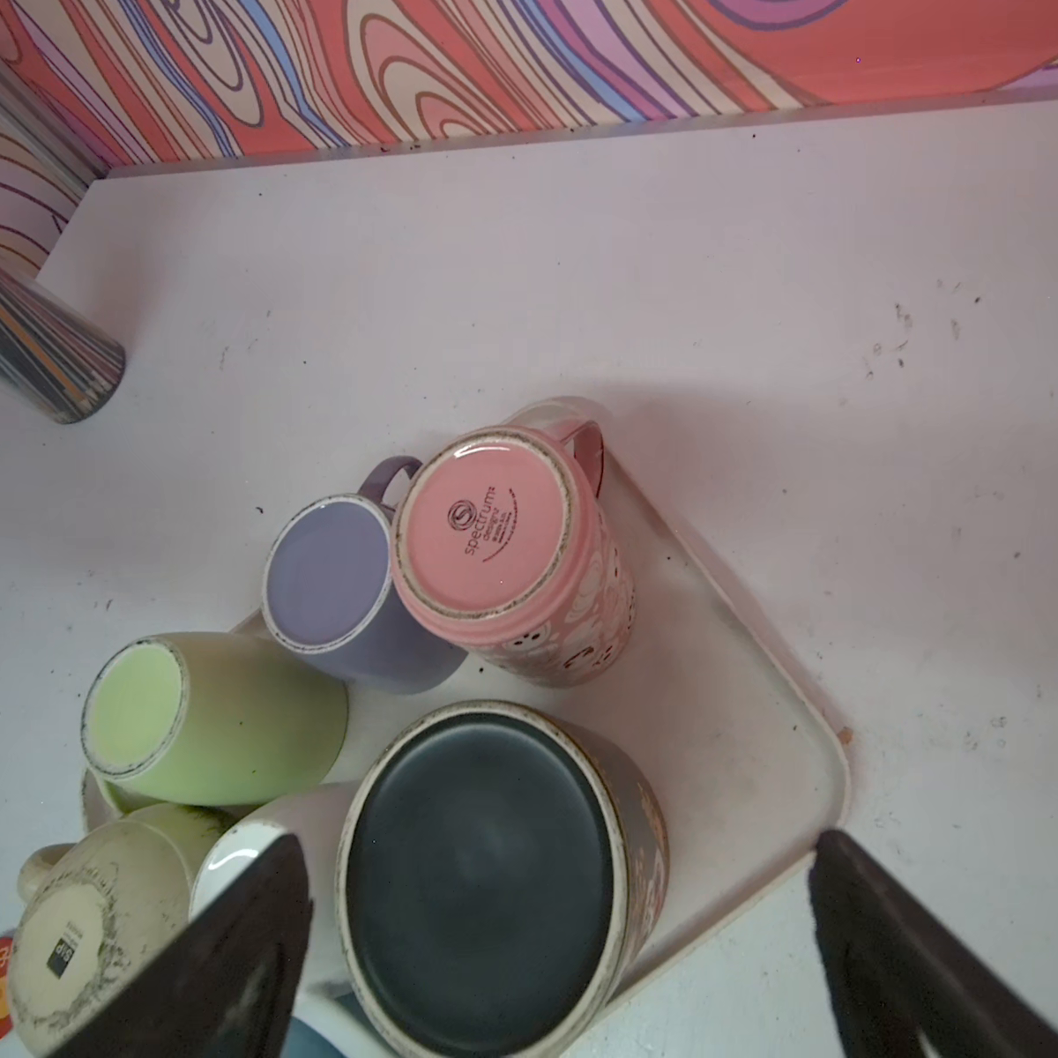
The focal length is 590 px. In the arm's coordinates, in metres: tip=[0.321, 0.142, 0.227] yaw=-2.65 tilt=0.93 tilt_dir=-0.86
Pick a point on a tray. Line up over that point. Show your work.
Tray: pixel (704, 703)
Where the gripper would land: (632, 841)
Offset right in the image ≈ 0.024 m
Offset up in the image ≈ 0.054 m
Image right, in the arm's axes = (cos(yaw), sin(yaw)) = (cos(-2.65), sin(-2.65)) = (-0.882, -0.472)
Image up, in the arm's axes = (-sin(yaw), cos(yaw)) = (0.472, -0.882)
Move = offset right · image right + offset up · image up = 0.024 · (-0.882, -0.472) + 0.054 · (0.472, -0.882) = (0.004, -0.059) m
Goal = tip + move = (0.321, 0.142) + (0.004, -0.059) = (0.325, 0.083) m
Length of the move = √(0.004² + (-0.059)²) = 0.059 m
Lined up before moving (within 0.02 m)? 0.059 ≥ 0.02, so no
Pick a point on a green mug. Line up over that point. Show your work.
Green mug: pixel (216, 721)
Where the gripper would land: (632, 841)
Offset right in the image ≈ -0.189 m
Offset up in the image ≈ 0.045 m
Image right, in the arm's axes = (cos(yaw), sin(yaw)) = (cos(-2.65), sin(-2.65)) = (-0.882, -0.472)
Image up, in the arm's axes = (-sin(yaw), cos(yaw)) = (0.472, -0.882)
Move = offset right · image right + offset up · image up = -0.189 · (-0.882, -0.472) + 0.045 · (0.472, -0.882) = (0.188, 0.050) m
Goal = tip + move = (0.321, 0.142) + (0.188, 0.050) = (0.509, 0.192) m
Length of the move = √(0.188² + 0.050²) = 0.195 m
Lined up before moving (within 0.02 m)? 0.195 ≥ 0.02, so no
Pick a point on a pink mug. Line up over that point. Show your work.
Pink mug: pixel (510, 567)
Where the gripper would land: (632, 841)
Offset right in the image ≈ -0.039 m
Offset up in the image ≈ 0.086 m
Image right, in the arm's axes = (cos(yaw), sin(yaw)) = (cos(-2.65), sin(-2.65)) = (-0.882, -0.472)
Image up, in the arm's axes = (-sin(yaw), cos(yaw)) = (0.472, -0.882)
Move = offset right · image right + offset up · image up = -0.039 · (-0.882, -0.472) + 0.086 · (0.472, -0.882) = (0.075, -0.057) m
Goal = tip + move = (0.321, 0.142) + (0.075, -0.057) = (0.396, 0.085) m
Length of the move = √(0.075² + (-0.057)²) = 0.094 m
Lined up before moving (within 0.02 m)? 0.094 ≥ 0.02, so no
